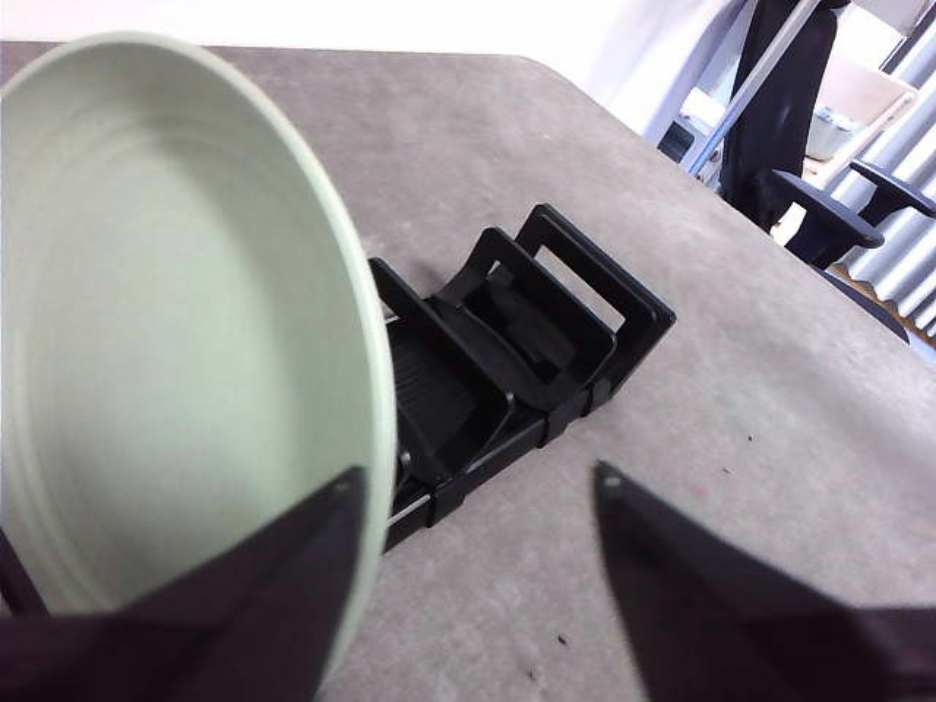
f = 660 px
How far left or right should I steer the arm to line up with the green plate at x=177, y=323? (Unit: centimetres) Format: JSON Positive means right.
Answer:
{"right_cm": -9.1}
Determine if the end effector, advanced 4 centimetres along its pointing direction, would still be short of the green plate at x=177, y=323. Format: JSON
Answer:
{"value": true}
